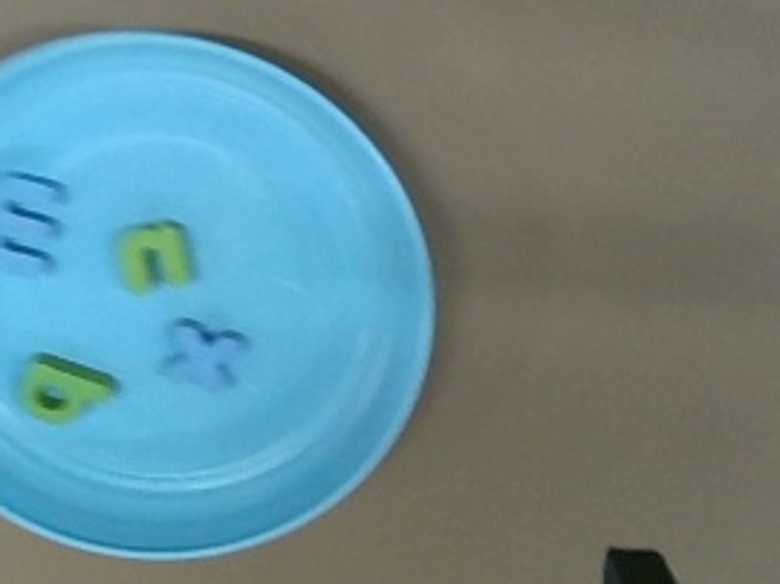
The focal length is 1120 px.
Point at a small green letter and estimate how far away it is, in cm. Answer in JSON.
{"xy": [62, 391], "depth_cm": 42.7}
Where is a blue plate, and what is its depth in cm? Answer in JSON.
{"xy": [151, 307], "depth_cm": 41.7}
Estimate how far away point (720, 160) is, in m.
0.413
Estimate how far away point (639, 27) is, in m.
0.398
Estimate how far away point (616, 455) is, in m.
0.446
